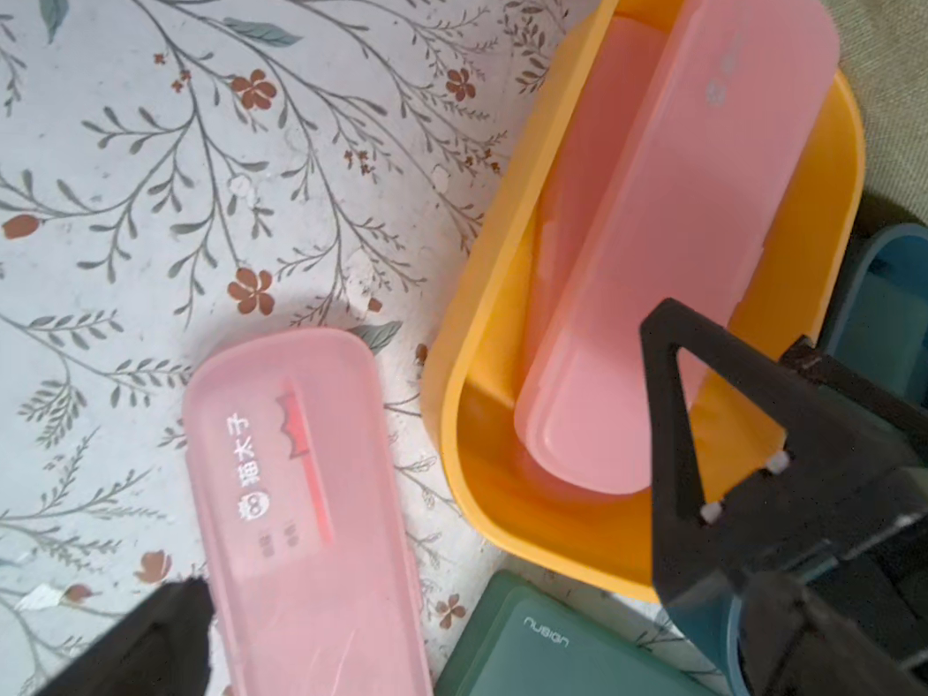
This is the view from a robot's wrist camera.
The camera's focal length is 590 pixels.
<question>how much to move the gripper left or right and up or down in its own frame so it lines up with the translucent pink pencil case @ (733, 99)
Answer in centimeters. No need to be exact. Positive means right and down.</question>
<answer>[10, -4]</answer>
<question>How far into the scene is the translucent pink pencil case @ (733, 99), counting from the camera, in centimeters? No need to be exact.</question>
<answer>24</answer>
